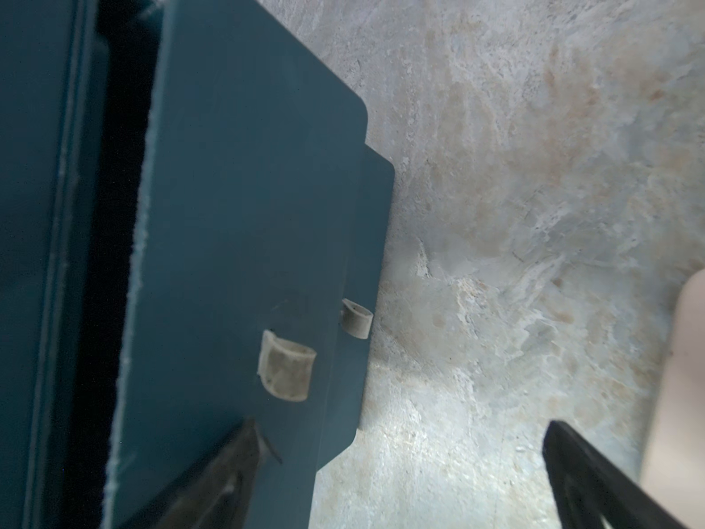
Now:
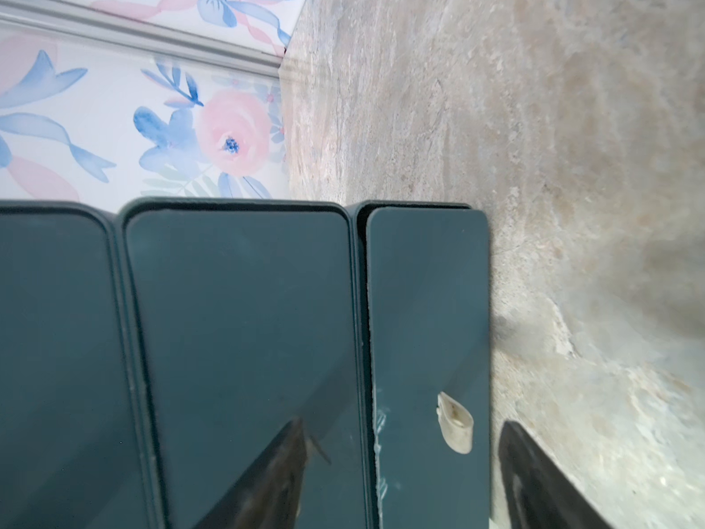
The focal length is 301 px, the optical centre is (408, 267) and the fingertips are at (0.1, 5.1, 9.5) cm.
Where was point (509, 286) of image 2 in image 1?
[390, 228]
